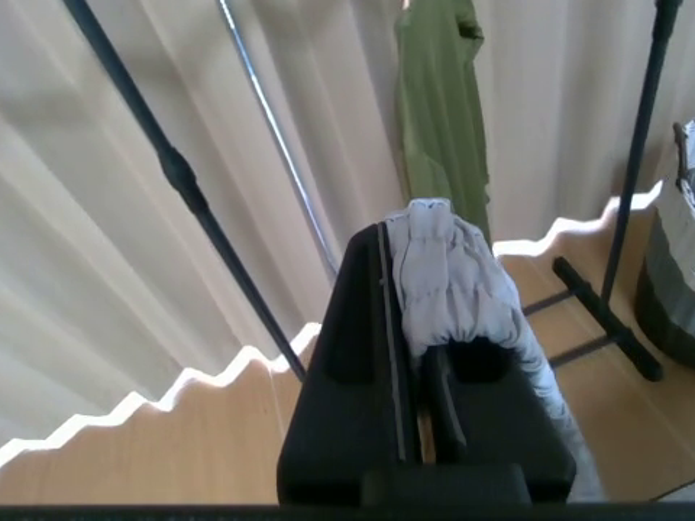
<question>what depth is the spot at pixel (290,62) at
Report lengths in centimeters.</question>
<answer>82.6 cm.</answer>
<question>I'd like the distance from the camera to the spot at pixel (161,353). Report lengths in centimeters.</question>
<answer>132.7 cm.</answer>
<question>the depth at the spot at pixel (164,230)? Report lengths in centimeters.</question>
<answer>103.6 cm.</answer>
<question>Can you tell me which is farther away, the spot at pixel (494,324) or the spot at pixel (598,287)?</question>
<answer>The spot at pixel (598,287).</answer>
